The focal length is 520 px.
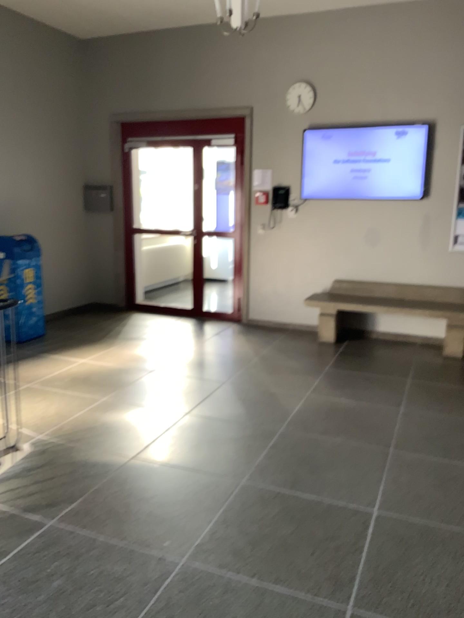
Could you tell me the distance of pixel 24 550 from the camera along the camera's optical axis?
2.23 m

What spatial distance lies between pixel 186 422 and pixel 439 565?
180 cm

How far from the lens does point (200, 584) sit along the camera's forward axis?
6.68ft

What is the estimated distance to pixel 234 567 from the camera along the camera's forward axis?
6.99 feet

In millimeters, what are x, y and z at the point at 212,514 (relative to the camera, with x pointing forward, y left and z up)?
(2494, 97, -991)

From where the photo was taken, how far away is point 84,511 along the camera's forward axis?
2.50m

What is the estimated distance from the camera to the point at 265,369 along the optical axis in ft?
15.1

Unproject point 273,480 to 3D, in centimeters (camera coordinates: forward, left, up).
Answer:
(279, -21, -93)

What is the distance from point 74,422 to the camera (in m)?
3.47

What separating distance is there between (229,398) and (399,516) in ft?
5.53

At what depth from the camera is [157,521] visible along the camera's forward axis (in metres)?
2.44

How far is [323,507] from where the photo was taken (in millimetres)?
2561

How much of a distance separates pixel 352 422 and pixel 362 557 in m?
1.40

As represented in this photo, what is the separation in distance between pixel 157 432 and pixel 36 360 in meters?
1.85

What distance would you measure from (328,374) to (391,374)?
21.9 inches

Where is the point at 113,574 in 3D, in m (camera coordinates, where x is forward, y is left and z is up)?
(2.09, 0.48, -1.07)

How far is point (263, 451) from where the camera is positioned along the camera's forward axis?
3.11 metres
